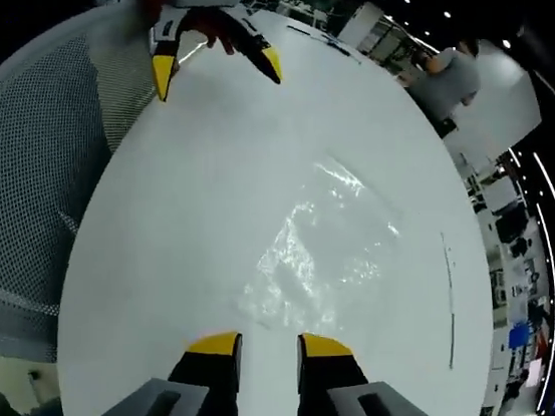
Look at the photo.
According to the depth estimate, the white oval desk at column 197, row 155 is 20 cm from the camera.
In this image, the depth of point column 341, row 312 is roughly 19 cm.
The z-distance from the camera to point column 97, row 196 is 14 cm.
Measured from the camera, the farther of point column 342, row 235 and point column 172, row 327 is point column 342, row 235.
